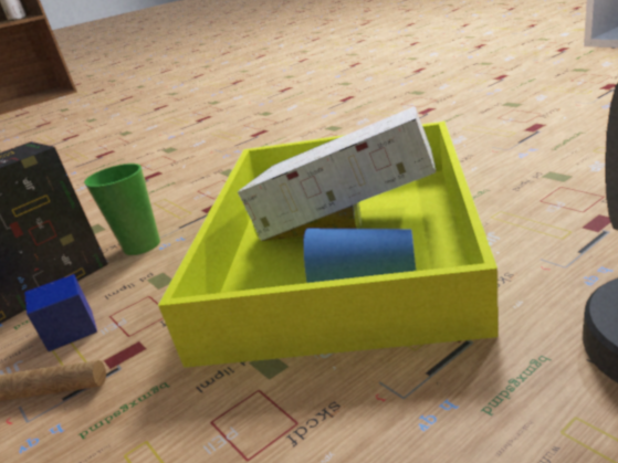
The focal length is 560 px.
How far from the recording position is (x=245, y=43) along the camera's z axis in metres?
2.27

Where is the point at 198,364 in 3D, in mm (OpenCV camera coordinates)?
(-106, 128, 537)

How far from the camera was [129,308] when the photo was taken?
65.8 centimetres

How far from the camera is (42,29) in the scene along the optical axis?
192.9cm

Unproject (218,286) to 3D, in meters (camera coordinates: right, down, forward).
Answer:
(-0.103, 0.064, 0.640)

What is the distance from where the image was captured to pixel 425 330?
19.41 inches

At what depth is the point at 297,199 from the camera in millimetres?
607

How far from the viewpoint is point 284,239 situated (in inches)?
28.81

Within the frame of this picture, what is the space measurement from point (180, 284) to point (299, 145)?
0.36 meters

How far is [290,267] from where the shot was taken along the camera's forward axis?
0.66 meters

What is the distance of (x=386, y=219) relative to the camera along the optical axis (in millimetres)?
727
